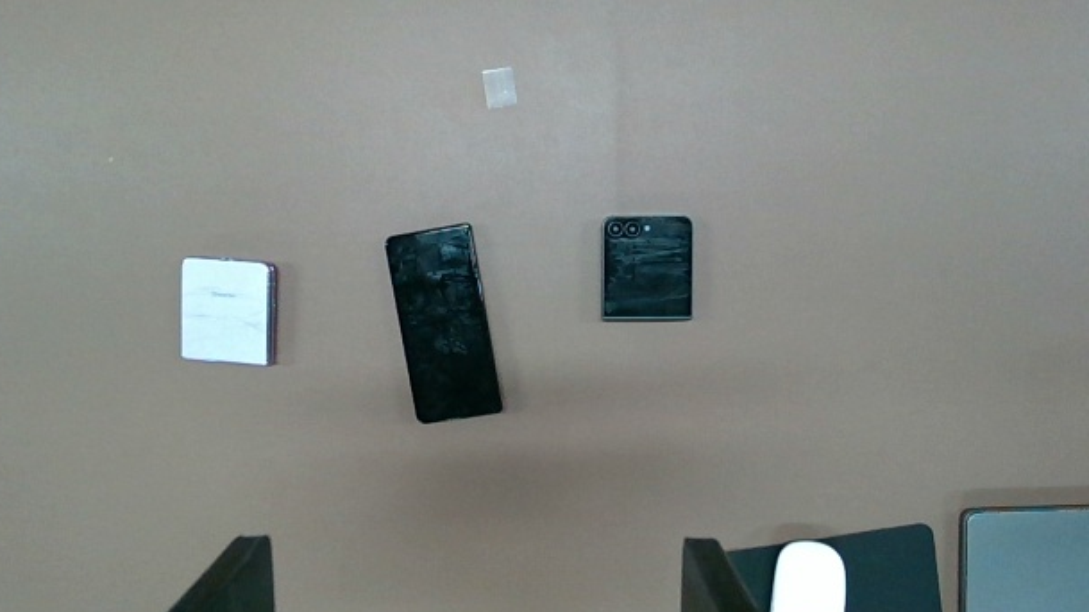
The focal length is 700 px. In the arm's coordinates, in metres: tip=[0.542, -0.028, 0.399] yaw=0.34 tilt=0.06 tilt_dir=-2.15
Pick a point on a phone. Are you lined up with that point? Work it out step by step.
Phone: at (435, 276)
Going straight down, the gripper lands at: (534, 306)
Gap right in the image ≈ -0.080 m
Gap up in the image ≈ 0.026 m
Image right, in the arm's axes = (cos(yaw), sin(yaw)) = (cos(0.34), sin(0.34)) = (0.943, 0.333)
Image up, in the arm's axes = (-sin(yaw), cos(yaw)) = (-0.333, 0.943)
Move = gap right × image right + gap up × image up = -0.080 × (0.943, 0.333) + 0.026 × (-0.333, 0.943) = (-0.084, -0.002) m
Target = tip + move = (0.542, -0.028) + (-0.084, -0.002) = (0.458, -0.030) m
Length of the move = √((-0.084)² + (-0.002)²) = 0.084 m
Lined up (within 0.02 m)? 0.084 ≥ 0.02, so no
